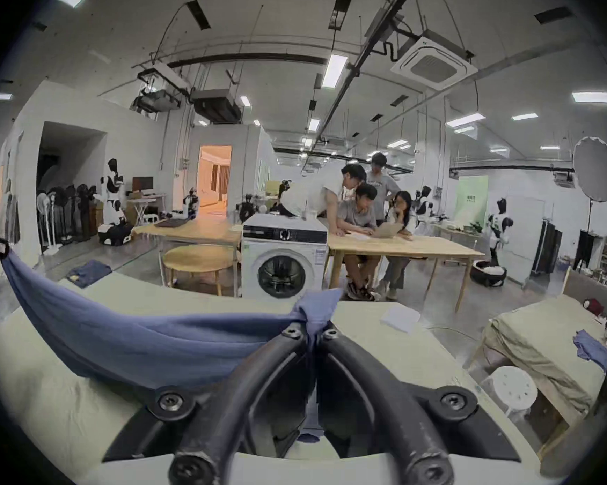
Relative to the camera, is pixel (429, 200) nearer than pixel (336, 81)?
no
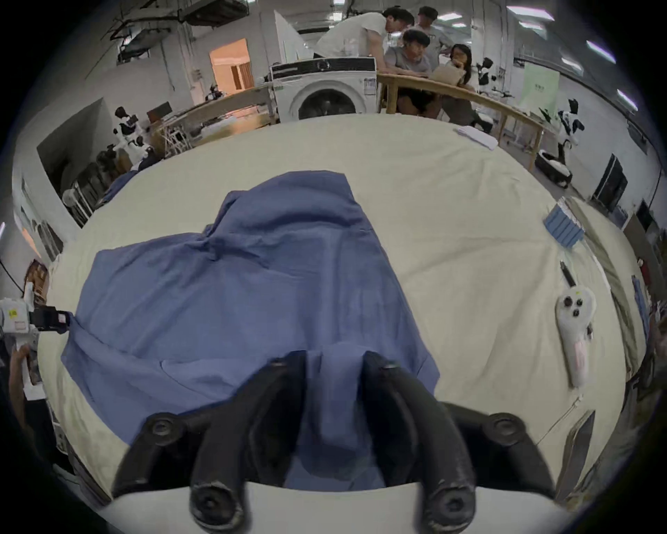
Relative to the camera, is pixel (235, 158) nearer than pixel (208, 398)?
no
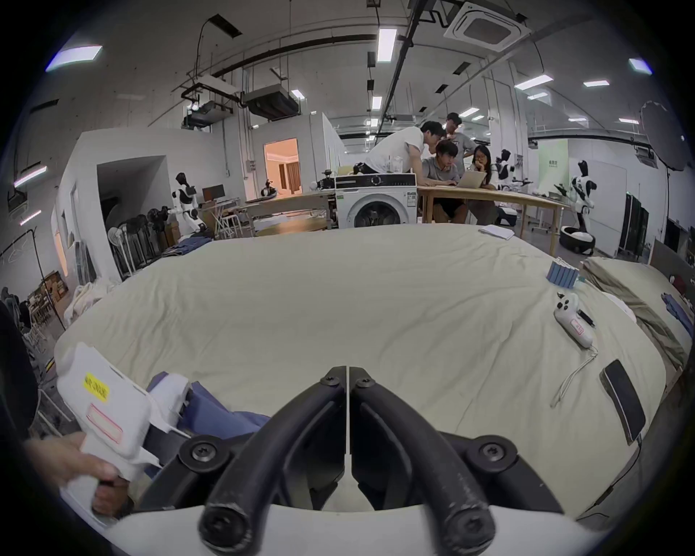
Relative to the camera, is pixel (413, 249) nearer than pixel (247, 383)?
no
